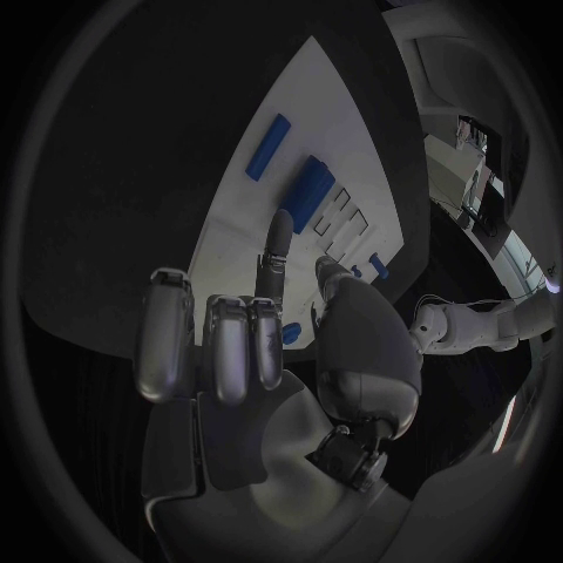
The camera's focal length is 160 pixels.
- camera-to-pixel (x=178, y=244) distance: 159 millimeters
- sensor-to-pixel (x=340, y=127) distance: 131 millimeters
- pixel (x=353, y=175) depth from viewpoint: 171 millimeters
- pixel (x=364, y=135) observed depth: 142 millimeters
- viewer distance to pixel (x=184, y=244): 162 millimeters
